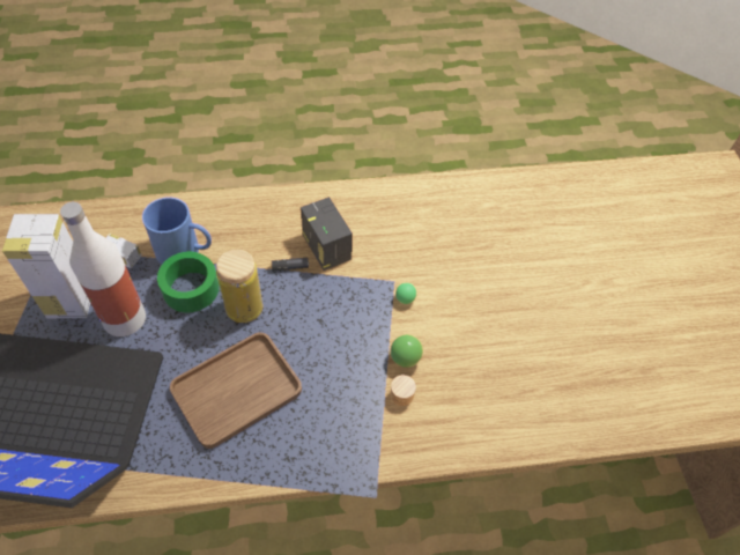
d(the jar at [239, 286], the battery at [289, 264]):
17.3 centimeters
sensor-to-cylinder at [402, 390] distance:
113.1 centimeters
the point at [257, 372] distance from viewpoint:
117.1 centimeters
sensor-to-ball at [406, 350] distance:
115.1 centimeters
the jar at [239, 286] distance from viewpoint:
113.0 centimeters
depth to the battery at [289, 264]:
128.6 centimeters
